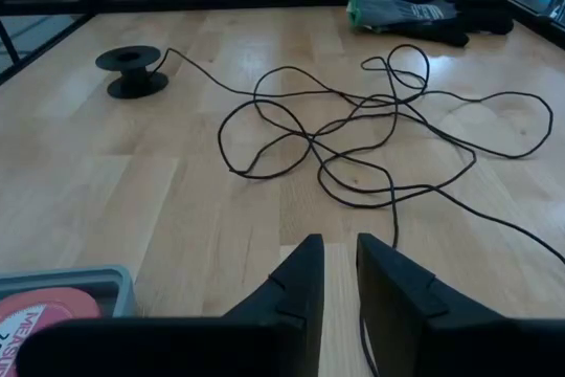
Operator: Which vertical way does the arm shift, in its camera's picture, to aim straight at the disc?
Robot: up
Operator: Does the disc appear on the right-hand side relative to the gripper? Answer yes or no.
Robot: no
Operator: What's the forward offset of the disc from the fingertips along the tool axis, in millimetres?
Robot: 290
